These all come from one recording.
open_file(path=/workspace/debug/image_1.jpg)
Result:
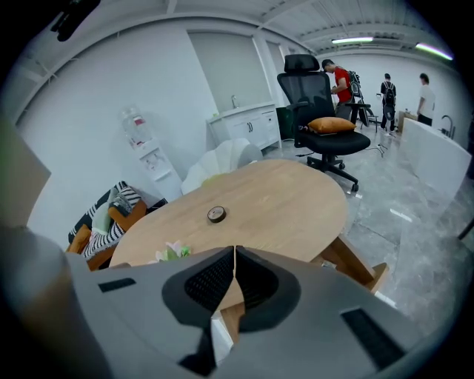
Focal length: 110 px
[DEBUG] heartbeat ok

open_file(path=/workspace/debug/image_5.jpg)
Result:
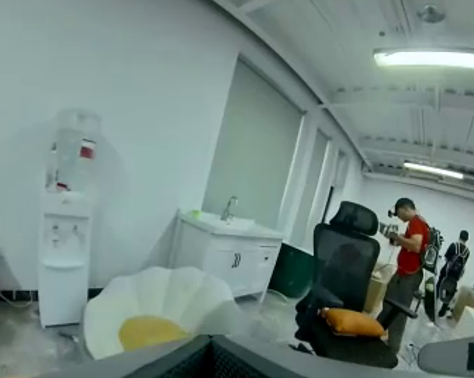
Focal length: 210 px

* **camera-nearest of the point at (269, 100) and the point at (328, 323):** The point at (328, 323).
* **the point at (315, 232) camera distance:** 51 inches.
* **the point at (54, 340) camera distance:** 29 inches.
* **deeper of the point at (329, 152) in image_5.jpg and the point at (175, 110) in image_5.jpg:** The point at (329, 152) in image_5.jpg.
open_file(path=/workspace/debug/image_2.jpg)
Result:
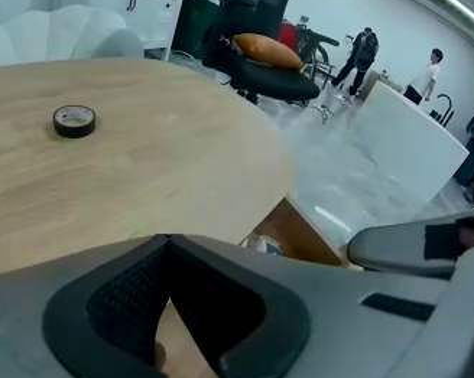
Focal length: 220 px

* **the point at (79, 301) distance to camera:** 2 inches.
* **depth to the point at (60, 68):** 11 inches.
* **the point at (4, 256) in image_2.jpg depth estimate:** 4 inches.
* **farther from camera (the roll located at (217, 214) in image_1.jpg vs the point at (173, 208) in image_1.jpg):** The point at (173, 208) in image_1.jpg.
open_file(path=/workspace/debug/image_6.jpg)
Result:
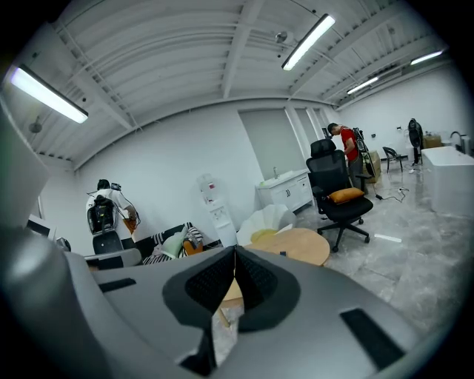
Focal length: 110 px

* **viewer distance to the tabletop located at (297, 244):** 29 inches.
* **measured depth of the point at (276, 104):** 93 inches.
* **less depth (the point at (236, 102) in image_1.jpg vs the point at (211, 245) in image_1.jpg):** The point at (211, 245) in image_1.jpg.
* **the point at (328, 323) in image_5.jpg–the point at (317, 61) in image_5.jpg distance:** 108 inches.
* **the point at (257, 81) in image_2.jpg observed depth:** 31 inches.
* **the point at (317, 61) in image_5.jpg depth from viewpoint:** 96 inches.
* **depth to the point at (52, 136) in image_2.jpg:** 8 inches.
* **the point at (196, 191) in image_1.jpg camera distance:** 20 inches.
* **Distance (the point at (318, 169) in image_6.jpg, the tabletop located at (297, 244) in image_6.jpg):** 40 inches.
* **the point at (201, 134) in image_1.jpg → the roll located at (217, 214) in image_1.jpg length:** 60 inches.
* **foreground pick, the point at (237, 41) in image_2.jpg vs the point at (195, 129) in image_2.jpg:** The point at (195, 129) in image_2.jpg.
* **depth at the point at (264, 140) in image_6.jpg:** 93 inches.
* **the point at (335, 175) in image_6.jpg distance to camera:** 43 inches.
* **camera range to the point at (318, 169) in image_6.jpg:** 48 inches.
